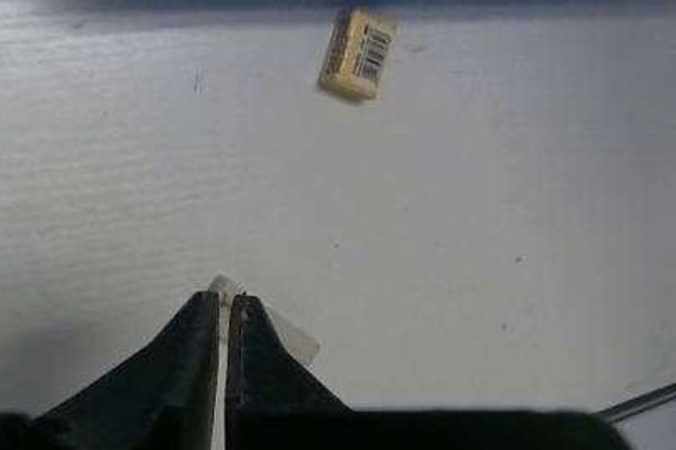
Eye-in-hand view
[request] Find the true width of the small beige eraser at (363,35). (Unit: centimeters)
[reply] 2.3
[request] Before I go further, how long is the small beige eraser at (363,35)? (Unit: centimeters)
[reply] 3.5
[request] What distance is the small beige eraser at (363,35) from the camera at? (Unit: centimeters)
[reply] 26.5
